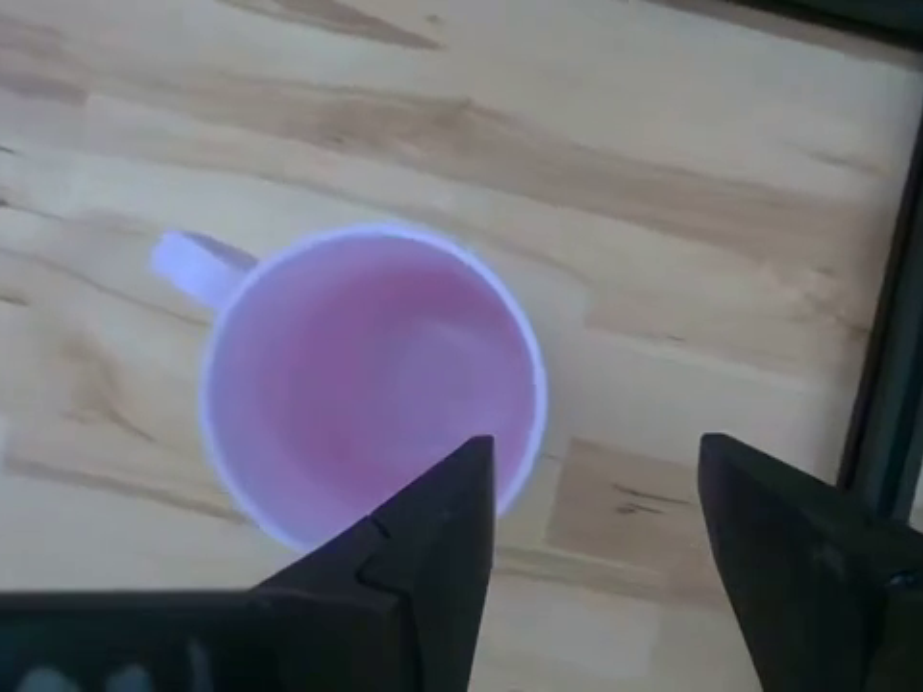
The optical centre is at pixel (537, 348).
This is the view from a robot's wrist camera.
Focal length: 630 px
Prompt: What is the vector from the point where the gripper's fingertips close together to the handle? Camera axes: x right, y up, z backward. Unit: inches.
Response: -5.5, 2.0, -5.3

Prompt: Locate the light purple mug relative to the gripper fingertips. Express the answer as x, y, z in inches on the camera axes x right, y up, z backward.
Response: -2.9, 0.5, -5.2

